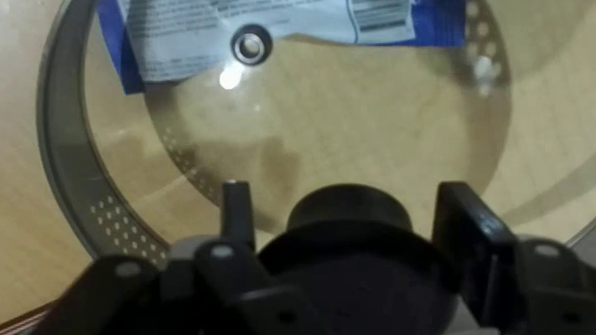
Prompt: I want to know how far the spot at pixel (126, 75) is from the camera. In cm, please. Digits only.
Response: 23.1

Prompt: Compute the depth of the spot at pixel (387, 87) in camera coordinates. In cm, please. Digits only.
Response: 26.4

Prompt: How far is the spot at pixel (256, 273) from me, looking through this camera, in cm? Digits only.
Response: 11.7

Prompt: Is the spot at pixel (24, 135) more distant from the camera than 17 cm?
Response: yes

